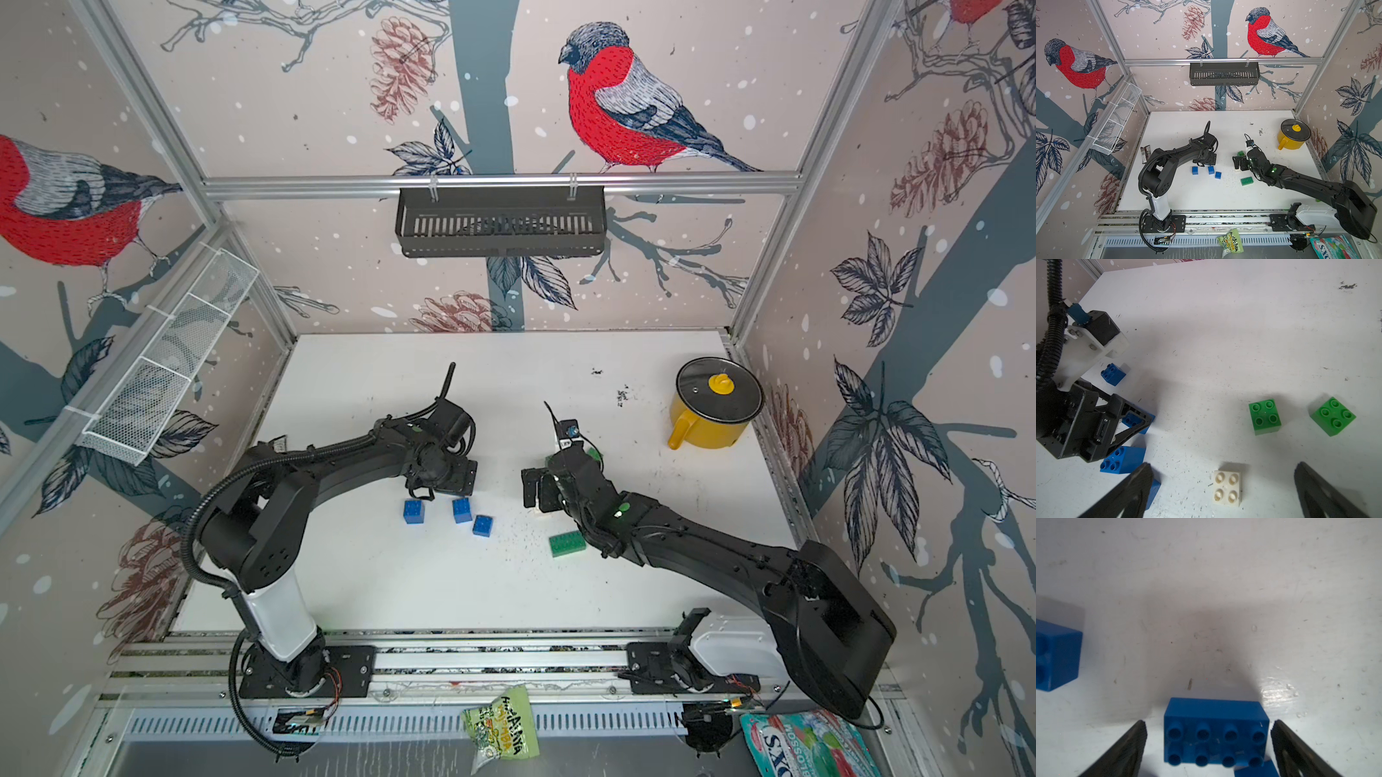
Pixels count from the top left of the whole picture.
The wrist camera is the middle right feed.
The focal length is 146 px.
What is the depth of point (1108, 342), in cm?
18.2
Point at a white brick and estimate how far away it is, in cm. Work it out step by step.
Location: (1227, 487)
Endpoints: (1213, 487), (1240, 489)
Apparent size = √((1240 - 1213)² + (489 - 487)²) = 27 px
Physical size ≈ 3.2 cm
Depth = focal length · physical size / apparent size = 146 · 3.2 / 27 = 17.3 cm
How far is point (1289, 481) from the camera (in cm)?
17.5
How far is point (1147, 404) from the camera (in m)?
0.267
